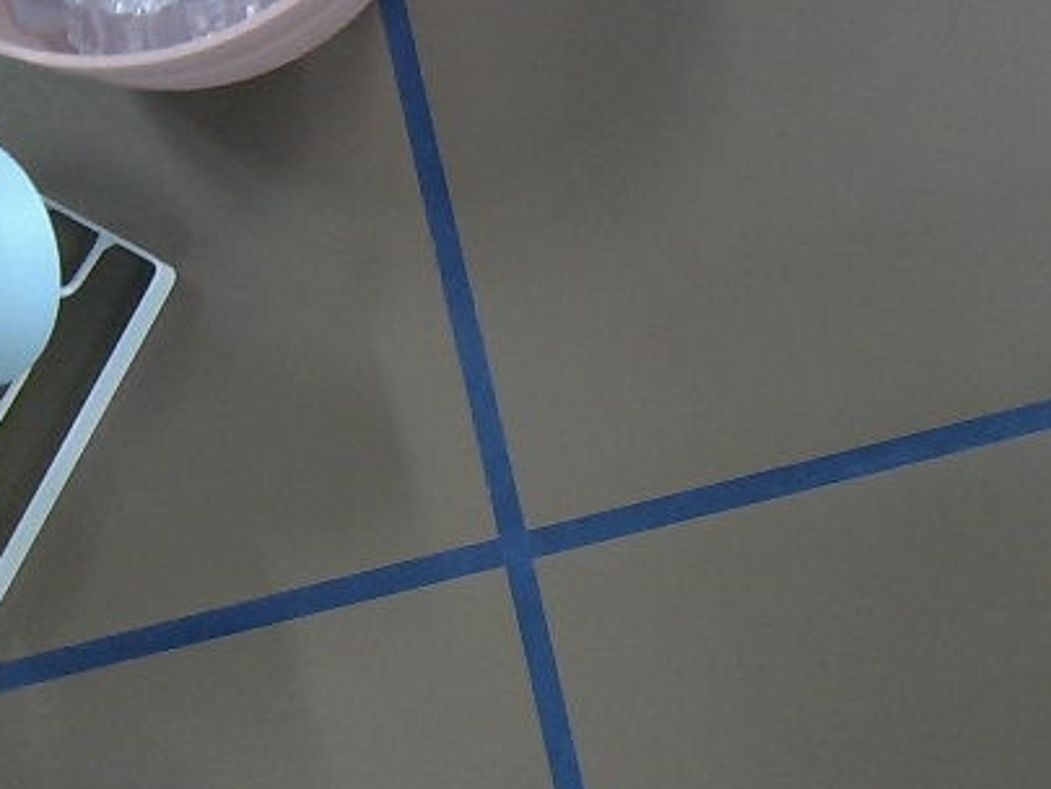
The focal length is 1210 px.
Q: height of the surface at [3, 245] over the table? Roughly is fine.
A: 109 mm.
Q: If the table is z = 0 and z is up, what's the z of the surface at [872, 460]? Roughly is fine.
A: 0 mm.
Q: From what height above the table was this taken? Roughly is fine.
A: 419 mm.
